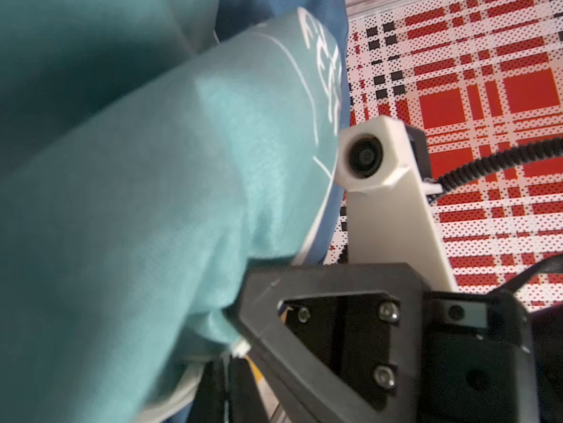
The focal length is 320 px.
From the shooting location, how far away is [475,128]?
670 mm

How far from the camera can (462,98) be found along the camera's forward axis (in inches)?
26.71

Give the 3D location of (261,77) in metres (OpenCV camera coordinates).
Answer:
(-0.005, -0.028, 0.071)

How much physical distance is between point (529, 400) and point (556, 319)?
68 millimetres

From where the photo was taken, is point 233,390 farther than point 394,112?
No

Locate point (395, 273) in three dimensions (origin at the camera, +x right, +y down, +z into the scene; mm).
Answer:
(43, 22, 136)

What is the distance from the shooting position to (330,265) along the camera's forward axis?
11.9cm

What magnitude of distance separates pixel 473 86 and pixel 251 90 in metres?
0.73

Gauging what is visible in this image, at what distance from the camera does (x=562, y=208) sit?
2.062ft

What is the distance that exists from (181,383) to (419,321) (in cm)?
9.4

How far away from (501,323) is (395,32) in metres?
0.72

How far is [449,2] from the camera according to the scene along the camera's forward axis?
2.276ft

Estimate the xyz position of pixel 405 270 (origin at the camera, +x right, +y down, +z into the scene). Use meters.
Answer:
(0.047, 0.021, 0.140)

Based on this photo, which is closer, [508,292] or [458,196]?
[508,292]

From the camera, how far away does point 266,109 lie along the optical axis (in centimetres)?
7.3

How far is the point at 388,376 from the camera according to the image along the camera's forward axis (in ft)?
0.41

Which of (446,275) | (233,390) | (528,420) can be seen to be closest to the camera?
(233,390)

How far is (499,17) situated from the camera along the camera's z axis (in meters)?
0.67

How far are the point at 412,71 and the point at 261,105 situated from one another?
2.385 ft

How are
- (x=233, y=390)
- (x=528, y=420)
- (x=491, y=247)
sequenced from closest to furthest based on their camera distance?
(x=233, y=390)
(x=528, y=420)
(x=491, y=247)

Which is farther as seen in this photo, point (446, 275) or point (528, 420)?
point (446, 275)

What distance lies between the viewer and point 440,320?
0.475 feet

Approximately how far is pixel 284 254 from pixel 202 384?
46mm
